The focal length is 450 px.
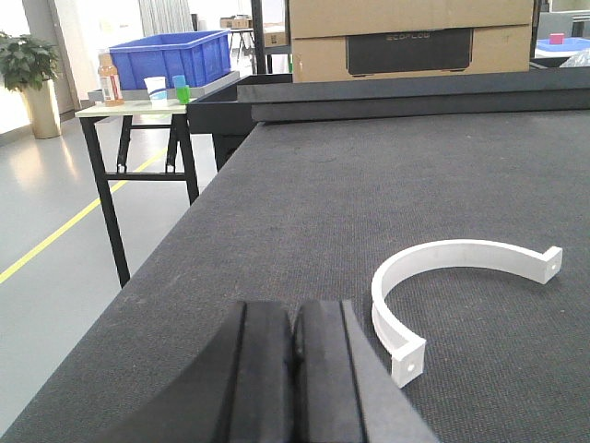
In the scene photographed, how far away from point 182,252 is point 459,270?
27.4cm

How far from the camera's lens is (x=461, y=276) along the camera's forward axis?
0.390m

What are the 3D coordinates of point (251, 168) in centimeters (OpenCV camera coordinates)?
(-5.2, -5.2, 73.1)

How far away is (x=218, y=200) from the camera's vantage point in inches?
24.08

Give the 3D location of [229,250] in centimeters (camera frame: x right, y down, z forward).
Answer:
(-5.7, 5.2, 47.4)

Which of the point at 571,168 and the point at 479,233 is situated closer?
the point at 479,233

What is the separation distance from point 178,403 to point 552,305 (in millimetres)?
348

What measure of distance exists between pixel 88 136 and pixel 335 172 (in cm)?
124.0

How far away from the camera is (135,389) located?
30.2 cm

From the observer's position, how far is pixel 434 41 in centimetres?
96.3

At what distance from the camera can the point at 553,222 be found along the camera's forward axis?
46.2 centimetres

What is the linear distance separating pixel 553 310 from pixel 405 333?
12.8cm

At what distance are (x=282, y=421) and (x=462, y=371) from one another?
10.14 inches

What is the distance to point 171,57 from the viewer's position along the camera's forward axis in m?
1.635

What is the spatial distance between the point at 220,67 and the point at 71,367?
174.5cm

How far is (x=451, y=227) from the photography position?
476 millimetres

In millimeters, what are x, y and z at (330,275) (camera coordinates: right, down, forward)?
(43, 68, 410)

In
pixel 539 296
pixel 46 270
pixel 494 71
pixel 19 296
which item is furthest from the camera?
pixel 46 270

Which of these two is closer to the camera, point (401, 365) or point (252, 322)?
point (252, 322)

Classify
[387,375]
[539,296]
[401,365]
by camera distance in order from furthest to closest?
[539,296] > [401,365] > [387,375]

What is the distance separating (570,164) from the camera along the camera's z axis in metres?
0.611

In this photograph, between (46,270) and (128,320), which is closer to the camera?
(128,320)

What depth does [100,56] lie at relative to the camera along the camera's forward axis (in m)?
1.619
